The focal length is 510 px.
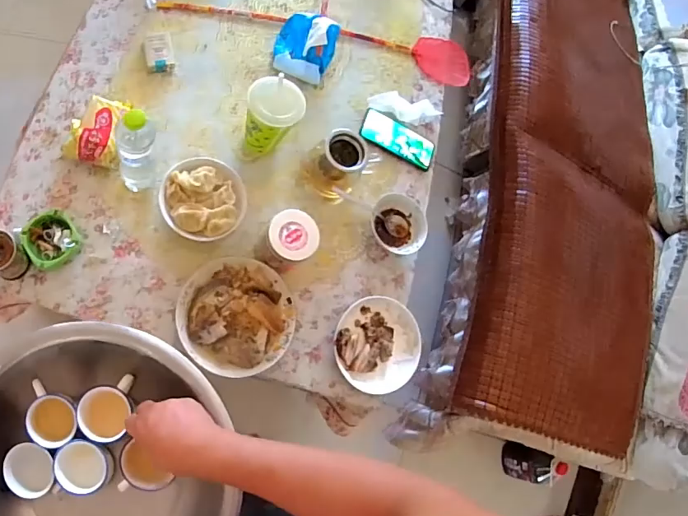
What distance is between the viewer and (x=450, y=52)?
3.873ft

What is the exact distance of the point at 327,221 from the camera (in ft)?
3.19

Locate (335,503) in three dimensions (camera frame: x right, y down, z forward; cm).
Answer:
(0.1, 20.1, 38.7)

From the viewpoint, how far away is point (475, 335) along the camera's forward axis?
4.022ft

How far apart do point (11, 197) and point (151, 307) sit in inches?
13.27

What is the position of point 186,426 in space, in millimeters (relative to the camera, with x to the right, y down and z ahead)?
(-152, 166, 461)

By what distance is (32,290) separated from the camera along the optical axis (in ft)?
2.49

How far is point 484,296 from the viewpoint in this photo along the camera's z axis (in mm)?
1243

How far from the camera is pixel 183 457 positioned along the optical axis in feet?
1.47

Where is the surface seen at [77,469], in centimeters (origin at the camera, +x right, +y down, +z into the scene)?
(-33.4, 27.0, 54.1)

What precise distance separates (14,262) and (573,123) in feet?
5.07

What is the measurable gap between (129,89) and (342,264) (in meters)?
0.54

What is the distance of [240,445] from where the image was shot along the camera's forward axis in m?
0.44

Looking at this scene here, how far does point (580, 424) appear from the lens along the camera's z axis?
1220 mm

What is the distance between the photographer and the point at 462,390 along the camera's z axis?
117.7 cm
